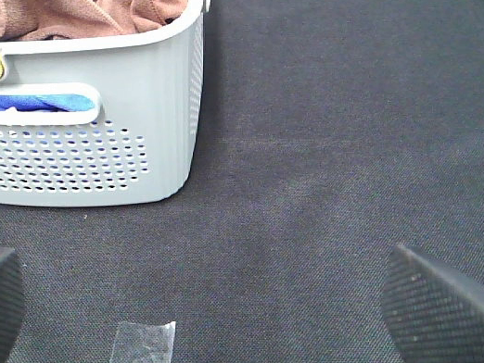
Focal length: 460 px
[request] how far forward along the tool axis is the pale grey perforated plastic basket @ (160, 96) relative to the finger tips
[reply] 21.5cm
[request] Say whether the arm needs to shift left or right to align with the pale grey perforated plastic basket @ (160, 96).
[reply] left
